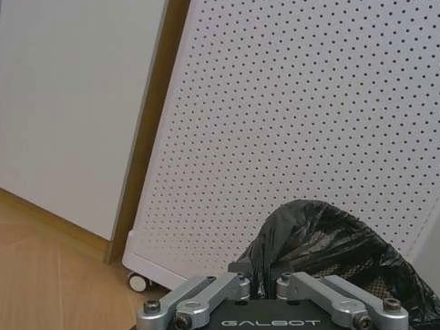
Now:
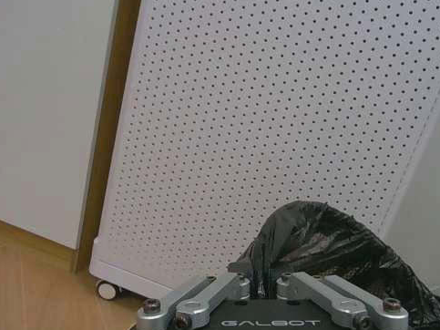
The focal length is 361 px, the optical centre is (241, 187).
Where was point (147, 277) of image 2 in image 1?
[177, 273]
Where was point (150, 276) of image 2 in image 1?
[181, 272]
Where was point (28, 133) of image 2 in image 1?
[74, 127]
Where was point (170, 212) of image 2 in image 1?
[204, 211]
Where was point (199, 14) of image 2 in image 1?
[245, 18]
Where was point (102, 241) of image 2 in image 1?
[136, 234]
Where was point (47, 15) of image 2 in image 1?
[99, 16]
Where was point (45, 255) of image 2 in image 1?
[81, 245]
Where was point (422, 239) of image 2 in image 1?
out of view
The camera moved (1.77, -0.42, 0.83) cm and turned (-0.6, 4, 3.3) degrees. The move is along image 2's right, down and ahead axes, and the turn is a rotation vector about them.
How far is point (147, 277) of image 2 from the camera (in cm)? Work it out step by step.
Match in image 1: (177, 273)
Lens distortion: small
Corrected for the turn = (177, 273) rotated by (0.6, -4, -3.3) degrees = (156, 275)
Parallax in x = 156 − 147 = 9 px, too small to triangulate
Estimated depth ≈ 77.0 cm
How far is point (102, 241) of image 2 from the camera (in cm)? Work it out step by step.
Match in image 1: (136, 234)
Lens distortion: small
Corrected for the turn = (136, 234) rotated by (0.6, -4, -3.3) degrees = (111, 238)
Parallax in x = 111 − 102 = 9 px, too small to triangulate
Estimated depth ≈ 77.4 cm
